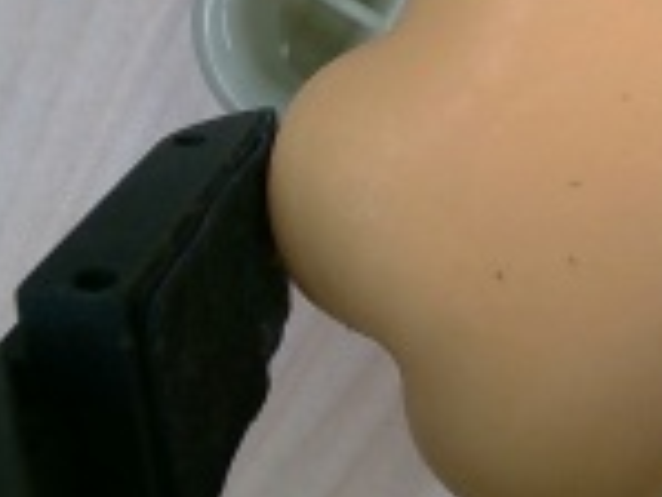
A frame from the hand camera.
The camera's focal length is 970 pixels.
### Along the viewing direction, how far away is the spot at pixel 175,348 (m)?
0.076m.

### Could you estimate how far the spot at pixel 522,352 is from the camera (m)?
0.075m.

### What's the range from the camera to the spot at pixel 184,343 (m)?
0.078m.

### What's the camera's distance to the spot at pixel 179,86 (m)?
0.190m.

